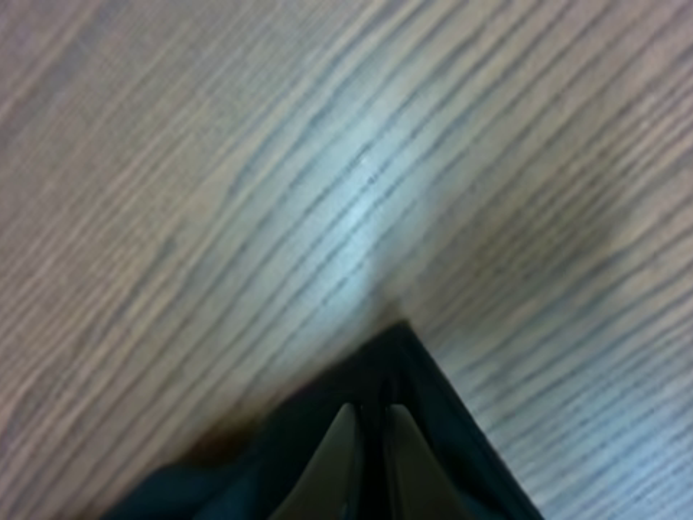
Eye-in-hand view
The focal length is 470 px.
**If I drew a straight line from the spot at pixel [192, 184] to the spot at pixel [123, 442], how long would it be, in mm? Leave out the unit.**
126

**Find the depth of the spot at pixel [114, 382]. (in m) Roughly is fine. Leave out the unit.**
0.22

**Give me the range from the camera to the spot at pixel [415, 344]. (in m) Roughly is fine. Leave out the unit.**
0.19

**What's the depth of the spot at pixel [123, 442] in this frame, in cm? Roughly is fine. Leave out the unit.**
22

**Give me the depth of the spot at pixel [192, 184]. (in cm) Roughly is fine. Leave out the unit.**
20

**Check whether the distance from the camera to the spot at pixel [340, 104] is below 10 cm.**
No

